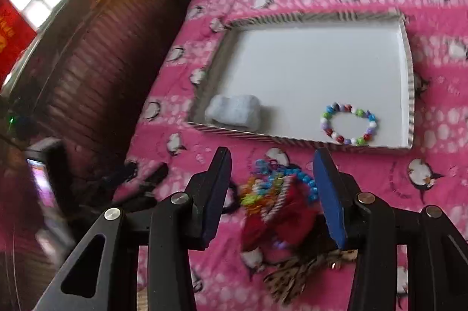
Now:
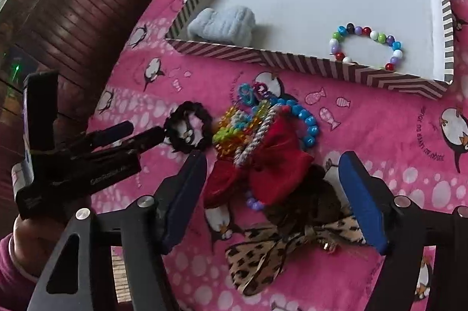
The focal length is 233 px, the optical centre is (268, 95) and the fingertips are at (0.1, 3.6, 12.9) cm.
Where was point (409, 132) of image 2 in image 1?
[384, 182]
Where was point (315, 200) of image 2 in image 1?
[321, 238]
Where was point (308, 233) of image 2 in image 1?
[320, 258]
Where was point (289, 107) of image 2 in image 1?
[296, 175]
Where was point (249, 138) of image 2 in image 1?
[270, 201]
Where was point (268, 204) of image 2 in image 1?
[290, 244]
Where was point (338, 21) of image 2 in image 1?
[326, 100]
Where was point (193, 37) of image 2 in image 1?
[212, 122]
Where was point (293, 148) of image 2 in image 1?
[302, 204]
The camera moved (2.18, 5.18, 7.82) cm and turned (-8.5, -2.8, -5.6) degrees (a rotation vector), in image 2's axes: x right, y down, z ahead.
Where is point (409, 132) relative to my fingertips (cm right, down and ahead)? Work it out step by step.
In image 1: (384, 182)
Lens distortion: too large to triangulate
Estimated depth: about 17.5 cm
Right of the camera: about 12.4 cm
Down from the camera: about 3.3 cm
From the fingertips = (right, down, depth) - fingertips = (12.4, 3.3, 17.5) - (0.1, 3.6, 12.9) = (12.3, -0.3, 4.6) cm
Between the fingers? no
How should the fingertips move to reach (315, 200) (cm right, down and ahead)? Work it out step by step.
In image 1: (321, 238)
Lens distortion: too large to triangulate
Estimated depth: about 15.8 cm
Right of the camera: about 3.5 cm
Down from the camera: about 7.9 cm
From the fingertips = (right, down, depth) - fingertips = (3.5, 7.9, 15.8) - (0.1, 3.6, 12.9) = (3.4, 4.3, 2.9) cm
Between the fingers? no
